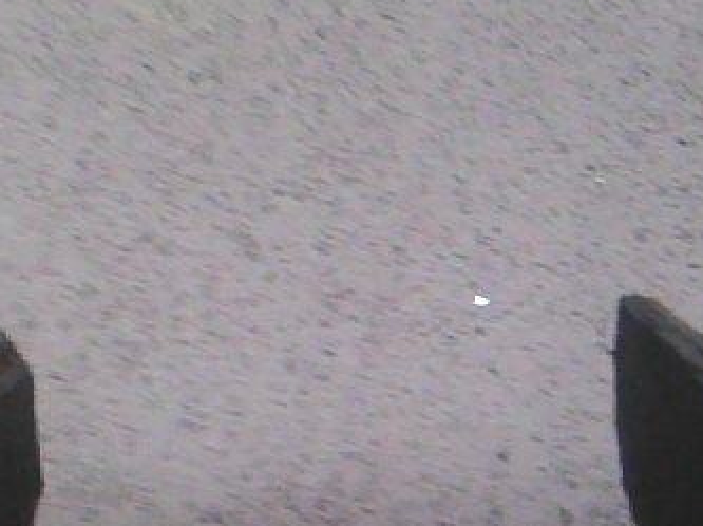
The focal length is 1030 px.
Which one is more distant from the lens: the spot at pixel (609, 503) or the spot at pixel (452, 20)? the spot at pixel (452, 20)
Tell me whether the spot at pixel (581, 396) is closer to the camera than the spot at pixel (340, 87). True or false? true
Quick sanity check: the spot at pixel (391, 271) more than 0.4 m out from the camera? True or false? false
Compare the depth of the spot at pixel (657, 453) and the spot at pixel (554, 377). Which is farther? the spot at pixel (554, 377)
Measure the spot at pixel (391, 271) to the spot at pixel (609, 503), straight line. about 0.077 m
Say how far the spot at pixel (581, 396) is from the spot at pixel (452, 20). about 0.127 m
